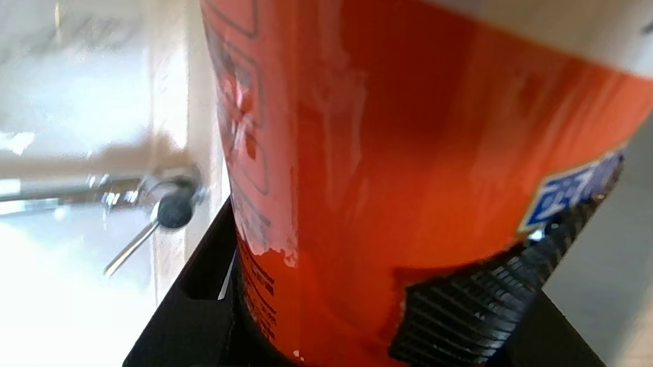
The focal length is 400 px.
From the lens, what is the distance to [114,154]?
1.555ft

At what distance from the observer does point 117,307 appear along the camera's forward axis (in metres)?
0.519

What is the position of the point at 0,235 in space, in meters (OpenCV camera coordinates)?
(-0.357, 0.056, 0.415)

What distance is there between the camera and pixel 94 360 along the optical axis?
20.28 inches

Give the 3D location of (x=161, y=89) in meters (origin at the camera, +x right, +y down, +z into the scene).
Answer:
(-0.203, -0.116, 0.487)

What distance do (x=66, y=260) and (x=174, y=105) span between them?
0.231 m

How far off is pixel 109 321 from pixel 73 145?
0.795ft

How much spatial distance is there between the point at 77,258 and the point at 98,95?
20.0cm

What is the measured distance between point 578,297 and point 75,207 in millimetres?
518

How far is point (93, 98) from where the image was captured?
0.445 metres

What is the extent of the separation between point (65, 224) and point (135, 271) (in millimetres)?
111

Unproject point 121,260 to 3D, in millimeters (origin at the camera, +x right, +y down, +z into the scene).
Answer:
(-269, 101, 504)

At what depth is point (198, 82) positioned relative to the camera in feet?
1.626

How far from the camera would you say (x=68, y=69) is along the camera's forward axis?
16.61 inches

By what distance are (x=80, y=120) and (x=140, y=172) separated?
0.086 meters

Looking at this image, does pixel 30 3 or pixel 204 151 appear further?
pixel 204 151

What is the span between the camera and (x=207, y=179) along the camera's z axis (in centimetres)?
49.4

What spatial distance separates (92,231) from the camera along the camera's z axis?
475mm

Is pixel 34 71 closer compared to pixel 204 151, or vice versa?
pixel 34 71

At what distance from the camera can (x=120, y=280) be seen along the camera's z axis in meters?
0.513
